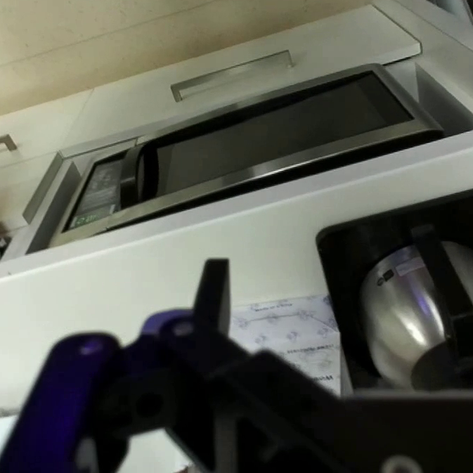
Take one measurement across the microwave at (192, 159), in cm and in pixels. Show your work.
True size ≈ 54.0 cm
Edge pixels: (73, 193), (412, 99)
Apparent size = √((412 − 73)² + (193 − 99)²) = 352 px
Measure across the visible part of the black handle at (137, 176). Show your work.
True size ≈ 5.5 cm
Edge pixels: (120, 176), (158, 176)
Apparent size = 158 − 120 = 38 px
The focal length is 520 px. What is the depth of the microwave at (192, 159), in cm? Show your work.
Distance = focal length × true size ÷ apparent size = 520 × 54.0 ÷ 352 = 79.8 cm
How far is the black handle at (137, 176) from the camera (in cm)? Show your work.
Distance = focal length × true size ÷ apparent size = 520 × 5.5 ÷ 38 = 75.3 cm
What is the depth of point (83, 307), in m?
0.622
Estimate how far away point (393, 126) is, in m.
0.671
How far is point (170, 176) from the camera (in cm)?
77.5
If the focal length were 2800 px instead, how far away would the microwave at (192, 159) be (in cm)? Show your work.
Distance = focal length × true size ÷ apparent size = 2800 × 54.0 ÷ 352 = 429.5 cm
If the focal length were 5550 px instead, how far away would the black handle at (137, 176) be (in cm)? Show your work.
Distance = focal length × true size ÷ apparent size = 5550 × 5.5 ÷ 38 = 803.3 cm
